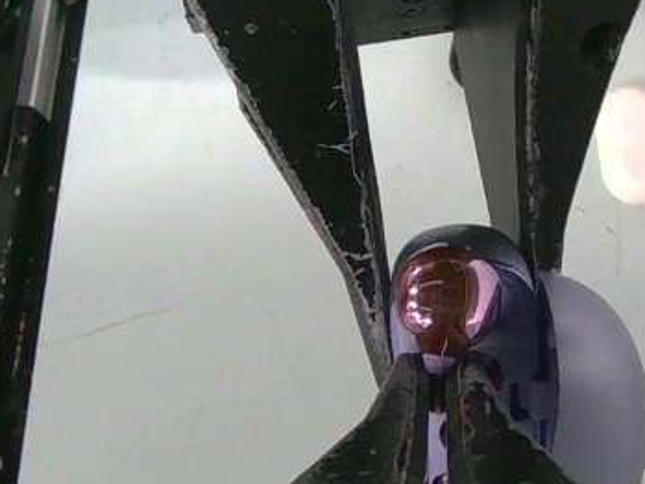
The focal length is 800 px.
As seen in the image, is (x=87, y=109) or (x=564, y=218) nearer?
(x=564, y=218)

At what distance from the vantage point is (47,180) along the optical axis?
48.1 cm

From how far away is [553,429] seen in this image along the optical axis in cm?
13.6

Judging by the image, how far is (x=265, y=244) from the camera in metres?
0.442

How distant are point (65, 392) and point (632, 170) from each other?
1.047 feet

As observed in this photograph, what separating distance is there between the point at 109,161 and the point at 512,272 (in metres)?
0.366

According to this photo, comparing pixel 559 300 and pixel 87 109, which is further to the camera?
pixel 87 109

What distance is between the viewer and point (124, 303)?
17.48 inches

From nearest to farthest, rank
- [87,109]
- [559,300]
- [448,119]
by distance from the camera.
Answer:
1. [559,300]
2. [448,119]
3. [87,109]

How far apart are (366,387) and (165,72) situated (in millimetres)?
217

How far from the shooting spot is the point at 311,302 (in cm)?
42.9

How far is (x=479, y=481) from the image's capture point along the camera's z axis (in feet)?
0.276

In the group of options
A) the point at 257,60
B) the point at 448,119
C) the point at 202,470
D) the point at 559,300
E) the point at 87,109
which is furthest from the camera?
the point at 87,109

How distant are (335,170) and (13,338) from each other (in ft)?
1.197

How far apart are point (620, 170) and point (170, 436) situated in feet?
0.892

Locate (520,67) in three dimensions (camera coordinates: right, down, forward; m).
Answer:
(0.033, -0.029, 0.130)

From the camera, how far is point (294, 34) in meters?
0.117

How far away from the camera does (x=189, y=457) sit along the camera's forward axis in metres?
0.415

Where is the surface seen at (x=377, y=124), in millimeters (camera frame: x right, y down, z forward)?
(33, -66, 452)

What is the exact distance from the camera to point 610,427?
138 mm

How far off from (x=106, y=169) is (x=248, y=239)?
92 mm

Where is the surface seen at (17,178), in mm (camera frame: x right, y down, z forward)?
(-165, -34, 470)

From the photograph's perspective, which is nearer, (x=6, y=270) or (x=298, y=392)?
(x=298, y=392)
